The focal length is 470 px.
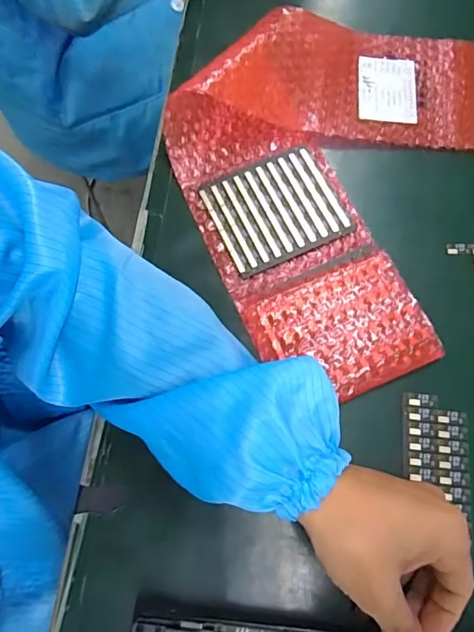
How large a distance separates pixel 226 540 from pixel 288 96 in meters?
0.343

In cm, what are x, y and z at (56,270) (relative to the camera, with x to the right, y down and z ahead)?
(-9.9, -2.5, 25.9)

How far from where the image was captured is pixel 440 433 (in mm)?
316

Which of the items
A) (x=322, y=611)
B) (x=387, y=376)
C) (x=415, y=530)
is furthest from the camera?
(x=387, y=376)

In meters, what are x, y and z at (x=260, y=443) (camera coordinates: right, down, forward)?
(0.012, 0.065, 0.236)

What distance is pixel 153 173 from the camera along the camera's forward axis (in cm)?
38.7

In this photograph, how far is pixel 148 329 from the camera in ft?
0.896

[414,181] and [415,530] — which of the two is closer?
[415,530]

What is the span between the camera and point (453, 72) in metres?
0.412

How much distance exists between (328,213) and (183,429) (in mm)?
209

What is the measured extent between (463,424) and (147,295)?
0.230 m

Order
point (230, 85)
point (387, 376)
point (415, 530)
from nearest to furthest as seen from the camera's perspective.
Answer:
point (415, 530) → point (387, 376) → point (230, 85)

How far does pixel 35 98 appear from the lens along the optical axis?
62.7 cm

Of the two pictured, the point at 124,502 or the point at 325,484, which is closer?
the point at 325,484

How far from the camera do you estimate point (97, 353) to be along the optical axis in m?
0.282

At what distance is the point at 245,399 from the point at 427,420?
15.1 cm

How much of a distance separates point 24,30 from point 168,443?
56.6 cm

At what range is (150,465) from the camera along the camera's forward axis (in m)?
0.320

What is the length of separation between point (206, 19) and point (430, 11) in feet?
0.755

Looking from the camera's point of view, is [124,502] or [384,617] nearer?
[384,617]

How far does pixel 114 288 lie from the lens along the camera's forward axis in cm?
28.0

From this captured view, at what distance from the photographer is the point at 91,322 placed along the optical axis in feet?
0.923

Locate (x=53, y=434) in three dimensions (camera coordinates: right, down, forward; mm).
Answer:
(-152, 98, 391)
